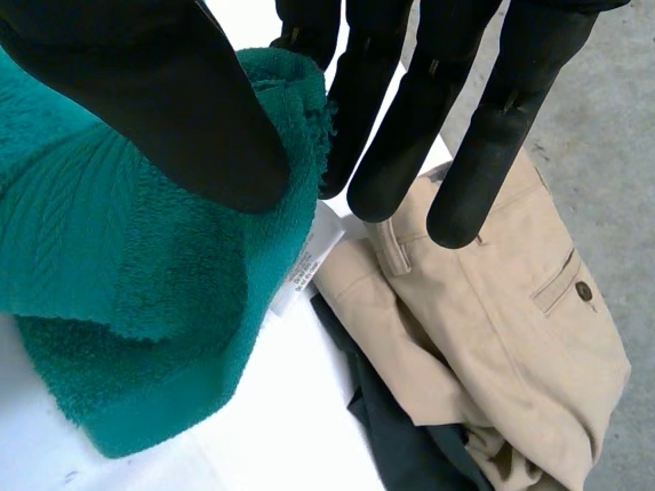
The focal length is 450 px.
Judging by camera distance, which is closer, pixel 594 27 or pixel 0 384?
pixel 0 384

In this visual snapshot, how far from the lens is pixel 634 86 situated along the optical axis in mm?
522

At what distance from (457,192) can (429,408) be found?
199 millimetres

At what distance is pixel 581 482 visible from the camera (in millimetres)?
262

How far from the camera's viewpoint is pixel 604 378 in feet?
0.981

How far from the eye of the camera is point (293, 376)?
28.4 centimetres

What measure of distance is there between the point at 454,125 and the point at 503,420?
0.471 meters

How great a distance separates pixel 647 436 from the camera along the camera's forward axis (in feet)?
2.175

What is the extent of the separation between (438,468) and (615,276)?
45.0 centimetres

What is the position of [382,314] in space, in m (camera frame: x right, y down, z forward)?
(0.035, 0.045, 0.293)

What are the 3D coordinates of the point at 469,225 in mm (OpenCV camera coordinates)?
(37, -5, 120)

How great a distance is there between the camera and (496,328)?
277 mm

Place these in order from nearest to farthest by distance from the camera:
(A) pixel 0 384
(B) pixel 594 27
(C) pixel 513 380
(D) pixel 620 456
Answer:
(A) pixel 0 384 → (C) pixel 513 380 → (B) pixel 594 27 → (D) pixel 620 456

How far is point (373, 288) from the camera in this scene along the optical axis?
11.85 inches

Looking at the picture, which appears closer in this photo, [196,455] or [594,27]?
[196,455]

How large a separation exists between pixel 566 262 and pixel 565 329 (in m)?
0.073

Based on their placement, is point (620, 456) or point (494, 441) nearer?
point (494, 441)

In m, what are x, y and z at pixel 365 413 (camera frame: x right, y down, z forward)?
(0.025, 0.114, 0.309)

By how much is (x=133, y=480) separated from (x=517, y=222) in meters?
0.293

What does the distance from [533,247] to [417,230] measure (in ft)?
0.334

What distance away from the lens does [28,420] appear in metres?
0.175

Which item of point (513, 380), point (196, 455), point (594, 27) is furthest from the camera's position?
point (594, 27)

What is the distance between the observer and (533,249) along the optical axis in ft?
1.092
